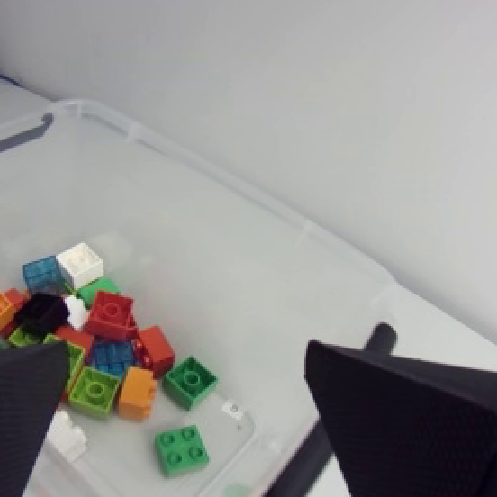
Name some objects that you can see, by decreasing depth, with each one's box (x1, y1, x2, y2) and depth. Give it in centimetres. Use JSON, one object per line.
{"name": "white toy brick", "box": [56, 243, 104, 290], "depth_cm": 35.3}
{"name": "blue toy brick", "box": [22, 256, 67, 295], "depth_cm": 32.9}
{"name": "white toy brick", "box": [63, 295, 90, 331], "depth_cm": 32.9}
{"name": "red toy brick", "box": [85, 292, 135, 340], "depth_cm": 31.9}
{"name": "green toy brick", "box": [162, 357, 218, 409], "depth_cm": 31.7}
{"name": "red toy brick", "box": [133, 326, 175, 378], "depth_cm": 31.6}
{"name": "blue toy brick", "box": [90, 340, 135, 378], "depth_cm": 31.2}
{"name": "green toy brick", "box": [68, 367, 121, 418], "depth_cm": 29.6}
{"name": "orange toy brick", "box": [117, 367, 157, 421], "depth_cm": 28.4}
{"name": "green toy brick", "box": [155, 425, 209, 477], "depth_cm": 26.7}

